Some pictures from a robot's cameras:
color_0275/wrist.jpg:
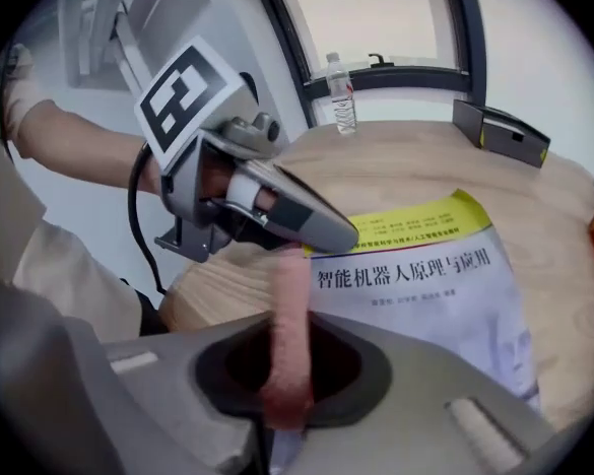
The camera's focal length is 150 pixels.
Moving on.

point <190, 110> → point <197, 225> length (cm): 8.0
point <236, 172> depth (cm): 10.5
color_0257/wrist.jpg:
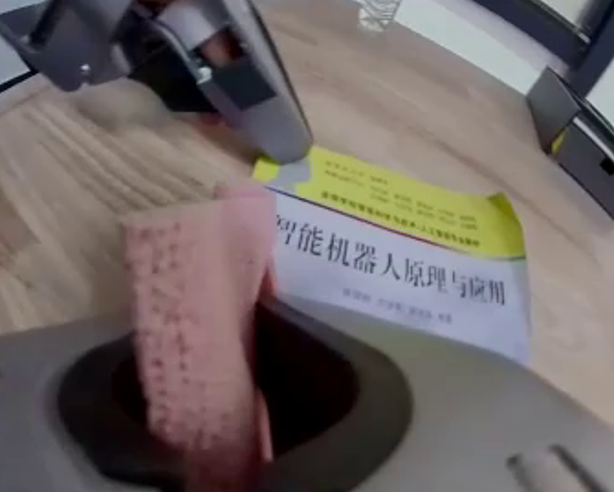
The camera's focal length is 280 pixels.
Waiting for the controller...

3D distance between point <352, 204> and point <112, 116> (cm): 17.9
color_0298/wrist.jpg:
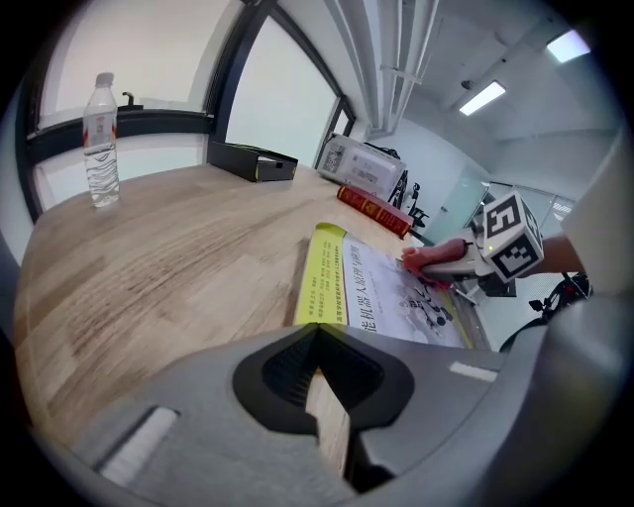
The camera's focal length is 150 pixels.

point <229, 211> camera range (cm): 22.7
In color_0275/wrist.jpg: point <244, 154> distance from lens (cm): 9.2
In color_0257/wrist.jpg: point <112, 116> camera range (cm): 15.1
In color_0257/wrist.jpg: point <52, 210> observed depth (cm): 11.4
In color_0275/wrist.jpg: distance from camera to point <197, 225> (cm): 10.3
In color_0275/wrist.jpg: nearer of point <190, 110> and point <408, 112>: point <190, 110>
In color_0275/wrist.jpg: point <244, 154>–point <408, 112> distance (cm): 97.8
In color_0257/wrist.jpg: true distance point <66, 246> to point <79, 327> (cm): 7.9
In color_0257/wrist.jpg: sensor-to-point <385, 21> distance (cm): 37.6
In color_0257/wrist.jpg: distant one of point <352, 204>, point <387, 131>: point <387, 131>
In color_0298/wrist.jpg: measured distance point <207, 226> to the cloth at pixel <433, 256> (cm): 35.8
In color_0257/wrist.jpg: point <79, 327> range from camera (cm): 6.4
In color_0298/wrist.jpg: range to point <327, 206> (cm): 41.3
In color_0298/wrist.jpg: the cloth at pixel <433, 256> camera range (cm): 21.9
